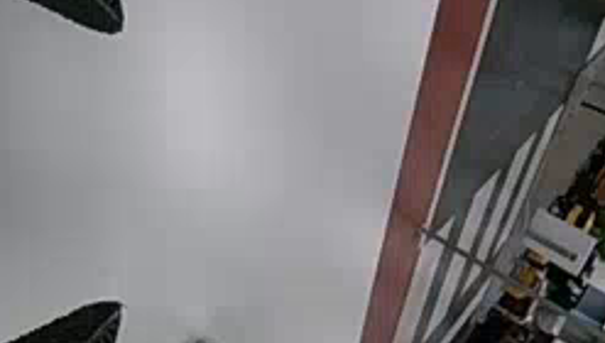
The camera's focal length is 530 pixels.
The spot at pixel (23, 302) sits 29.1 cm from the camera.
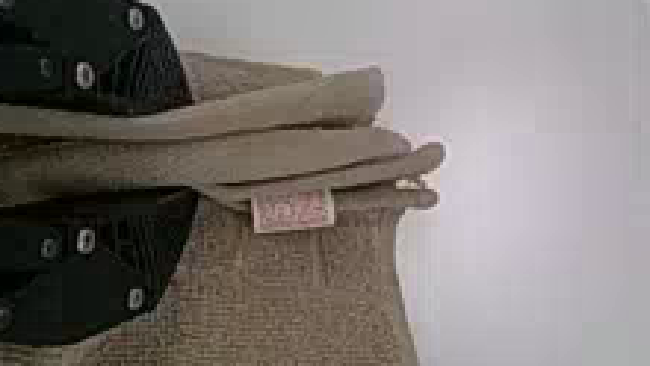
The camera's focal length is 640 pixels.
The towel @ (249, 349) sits 21.9 cm from the camera.
